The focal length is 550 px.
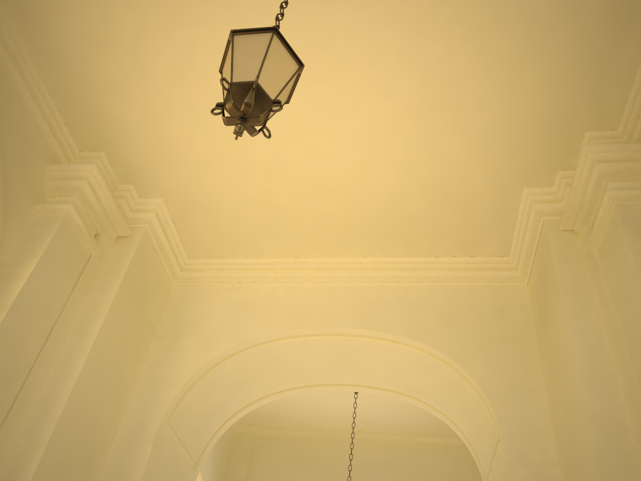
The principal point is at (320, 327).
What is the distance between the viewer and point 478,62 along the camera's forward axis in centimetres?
485

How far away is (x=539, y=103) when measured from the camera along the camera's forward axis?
5.08 m

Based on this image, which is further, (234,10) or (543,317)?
(543,317)

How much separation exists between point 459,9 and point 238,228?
133 inches

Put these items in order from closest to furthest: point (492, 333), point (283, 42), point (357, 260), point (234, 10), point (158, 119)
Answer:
point (283, 42) → point (234, 10) → point (158, 119) → point (492, 333) → point (357, 260)

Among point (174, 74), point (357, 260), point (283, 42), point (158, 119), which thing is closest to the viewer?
point (283, 42)

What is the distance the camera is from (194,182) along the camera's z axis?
20.5 ft

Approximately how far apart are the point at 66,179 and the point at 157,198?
104cm

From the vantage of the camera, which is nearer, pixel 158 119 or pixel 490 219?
pixel 158 119

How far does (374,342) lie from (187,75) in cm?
347

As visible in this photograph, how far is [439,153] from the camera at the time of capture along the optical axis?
5598 mm

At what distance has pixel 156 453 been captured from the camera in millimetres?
5820

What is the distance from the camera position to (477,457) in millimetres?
6623

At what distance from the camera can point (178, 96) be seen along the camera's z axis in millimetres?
5426

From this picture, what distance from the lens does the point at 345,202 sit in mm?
6224

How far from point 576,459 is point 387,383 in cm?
292

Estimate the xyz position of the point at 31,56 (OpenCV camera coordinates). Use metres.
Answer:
(-2.77, -2.60, 5.26)

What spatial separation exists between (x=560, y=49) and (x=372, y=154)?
1908mm

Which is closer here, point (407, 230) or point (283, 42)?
point (283, 42)

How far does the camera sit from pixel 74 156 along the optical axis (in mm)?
6048

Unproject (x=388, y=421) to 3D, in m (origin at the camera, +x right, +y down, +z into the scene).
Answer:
(1.24, 1.70, 10.01)

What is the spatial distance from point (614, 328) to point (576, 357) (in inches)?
15.0

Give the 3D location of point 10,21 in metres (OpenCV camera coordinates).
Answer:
(-2.83, -2.80, 5.01)
